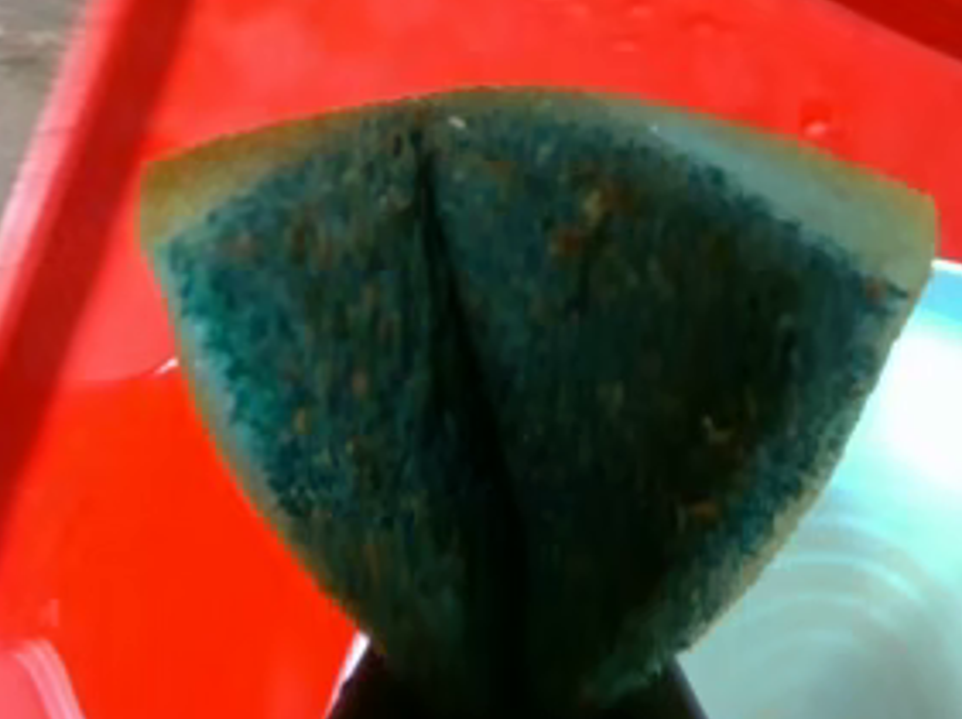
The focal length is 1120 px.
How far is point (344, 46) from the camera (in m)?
0.192
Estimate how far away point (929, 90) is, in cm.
22.4
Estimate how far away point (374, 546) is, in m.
0.069
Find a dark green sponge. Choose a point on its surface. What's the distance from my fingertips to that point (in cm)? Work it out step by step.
Where the fingertips would meet: at (514, 625), depth ≈ 9.5 cm
Dark green sponge: at (542, 299), depth ≈ 7.1 cm
Ahead = object depth − fingertip depth = 7.1 − 9.5 = -2.4 cm
Right of the fingertips ≈ 0.2 cm
Down from the fingertips ≈ -2.9 cm
Distance = √(ahead² + right² + down²) = √((-2.4)² + 0.2² + (-2.9)²) = 3.8 cm
